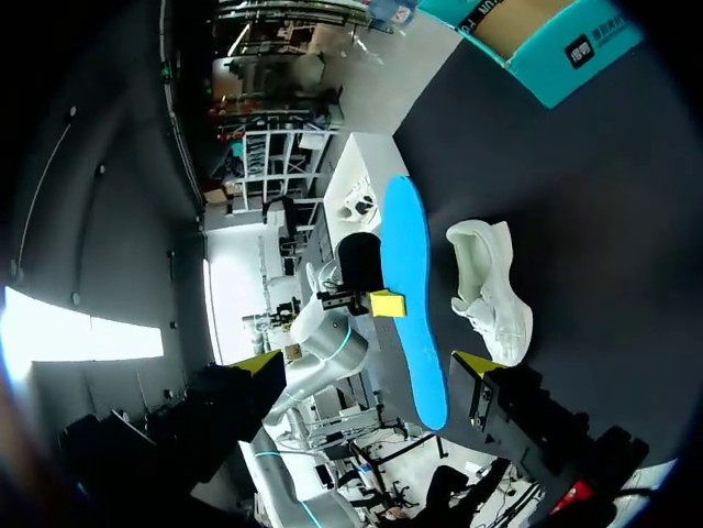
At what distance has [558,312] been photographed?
11.51 inches

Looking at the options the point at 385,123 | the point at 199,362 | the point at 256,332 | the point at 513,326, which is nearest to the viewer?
the point at 513,326

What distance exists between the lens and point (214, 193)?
3.768 m

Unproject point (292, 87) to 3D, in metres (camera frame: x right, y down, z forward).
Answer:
(-1.585, -3.859, 3.539)

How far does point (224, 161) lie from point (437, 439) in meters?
4.433

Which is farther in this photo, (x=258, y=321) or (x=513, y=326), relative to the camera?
(x=258, y=321)

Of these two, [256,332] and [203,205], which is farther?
[203,205]

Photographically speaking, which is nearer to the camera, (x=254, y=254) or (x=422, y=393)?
(x=422, y=393)

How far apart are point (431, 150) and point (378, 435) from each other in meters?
2.557

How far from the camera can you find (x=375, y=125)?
2.147m

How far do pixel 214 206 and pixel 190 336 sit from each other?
2874 mm

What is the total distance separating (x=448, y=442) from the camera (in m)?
1.684

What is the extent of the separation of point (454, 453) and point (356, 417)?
106.8 centimetres

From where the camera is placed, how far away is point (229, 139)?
2.409 meters

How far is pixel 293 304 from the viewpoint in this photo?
3.756m

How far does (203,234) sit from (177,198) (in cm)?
114.3

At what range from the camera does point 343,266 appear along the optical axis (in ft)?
1.026

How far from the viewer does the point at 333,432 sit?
1746 millimetres

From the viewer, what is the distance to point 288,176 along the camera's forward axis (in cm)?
381.8

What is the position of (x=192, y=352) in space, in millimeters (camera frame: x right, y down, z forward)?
(-3540, 1652, 3457)

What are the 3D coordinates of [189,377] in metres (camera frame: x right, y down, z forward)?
(-3.626, 2.175, 3.263)

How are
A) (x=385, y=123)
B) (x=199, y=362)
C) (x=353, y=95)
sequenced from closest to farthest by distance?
(x=385, y=123), (x=353, y=95), (x=199, y=362)

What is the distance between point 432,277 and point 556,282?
0.338 m
